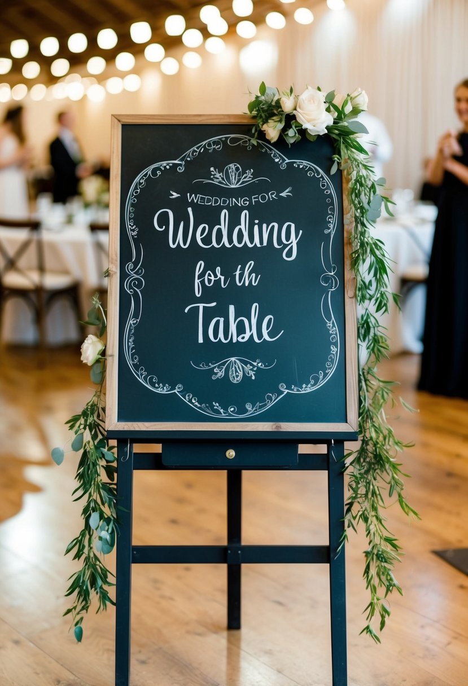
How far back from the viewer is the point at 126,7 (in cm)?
1006

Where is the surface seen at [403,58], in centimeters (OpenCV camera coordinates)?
(168, -283, 783)

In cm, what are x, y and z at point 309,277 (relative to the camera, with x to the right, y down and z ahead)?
(16, -14, 171)

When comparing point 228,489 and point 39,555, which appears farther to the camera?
point 39,555

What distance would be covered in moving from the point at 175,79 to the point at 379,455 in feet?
26.9

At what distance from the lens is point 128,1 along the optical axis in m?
9.99

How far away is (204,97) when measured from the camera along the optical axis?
704cm

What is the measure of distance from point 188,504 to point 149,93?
27.2 ft

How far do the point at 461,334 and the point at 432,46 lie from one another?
11.9 ft

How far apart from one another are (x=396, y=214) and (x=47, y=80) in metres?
8.47

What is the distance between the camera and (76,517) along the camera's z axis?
2879 millimetres

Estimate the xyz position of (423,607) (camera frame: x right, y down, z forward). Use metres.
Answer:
(0.54, 0.76, 2.26)

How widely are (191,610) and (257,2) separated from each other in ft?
23.7

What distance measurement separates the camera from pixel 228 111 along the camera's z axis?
6.26 metres

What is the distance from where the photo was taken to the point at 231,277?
1708 mm

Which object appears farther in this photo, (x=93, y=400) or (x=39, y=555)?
(x=39, y=555)

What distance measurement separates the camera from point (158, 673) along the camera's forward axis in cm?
195

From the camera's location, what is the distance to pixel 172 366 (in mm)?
1696

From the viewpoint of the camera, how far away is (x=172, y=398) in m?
1.68

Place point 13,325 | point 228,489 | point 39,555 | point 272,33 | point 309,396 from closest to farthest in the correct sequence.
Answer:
1. point 309,396
2. point 228,489
3. point 39,555
4. point 13,325
5. point 272,33

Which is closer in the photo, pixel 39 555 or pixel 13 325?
pixel 39 555

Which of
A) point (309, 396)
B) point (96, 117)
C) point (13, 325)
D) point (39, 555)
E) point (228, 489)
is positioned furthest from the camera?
point (96, 117)

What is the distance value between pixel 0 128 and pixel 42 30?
5318 mm
